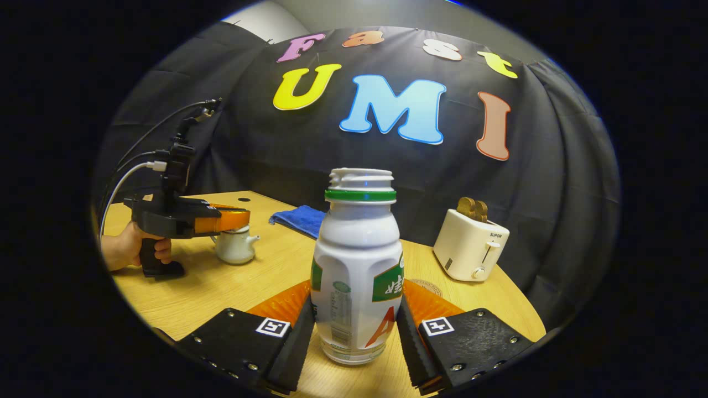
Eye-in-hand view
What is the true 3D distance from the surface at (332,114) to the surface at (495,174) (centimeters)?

Estimated: 62.9 cm.

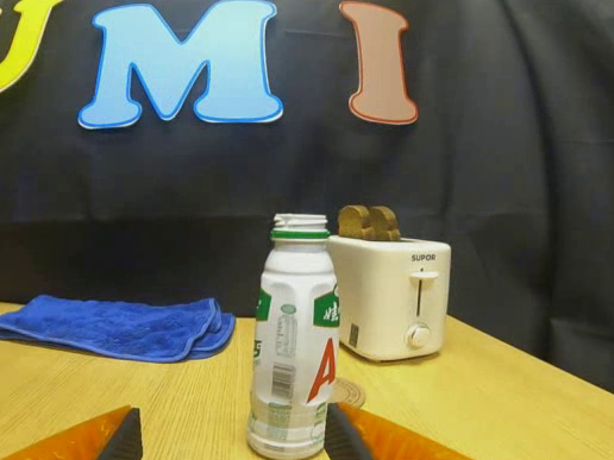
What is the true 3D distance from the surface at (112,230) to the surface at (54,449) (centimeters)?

Estimated: 54.2 cm.

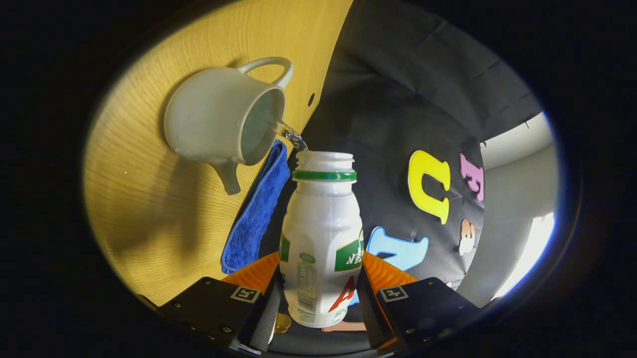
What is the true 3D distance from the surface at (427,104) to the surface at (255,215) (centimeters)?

Estimated: 87.1 cm.

